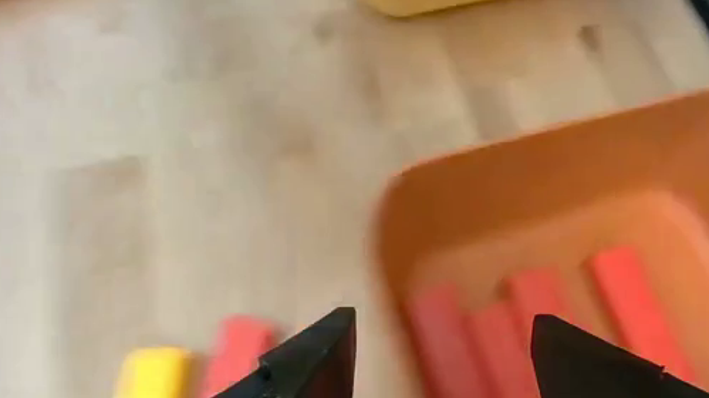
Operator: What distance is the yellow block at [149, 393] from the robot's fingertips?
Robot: 15.4 cm.
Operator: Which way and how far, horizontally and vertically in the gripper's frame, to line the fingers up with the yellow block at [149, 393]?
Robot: Left: 12.3 cm; down: 6.6 cm.
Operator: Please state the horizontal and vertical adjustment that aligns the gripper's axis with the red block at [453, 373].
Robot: Right: 0.7 cm; down: 6.4 cm.
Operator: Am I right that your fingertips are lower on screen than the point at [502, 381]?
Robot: No.
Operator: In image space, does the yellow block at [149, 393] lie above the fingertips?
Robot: No.
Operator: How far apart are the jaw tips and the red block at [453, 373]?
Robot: 10.1 cm.
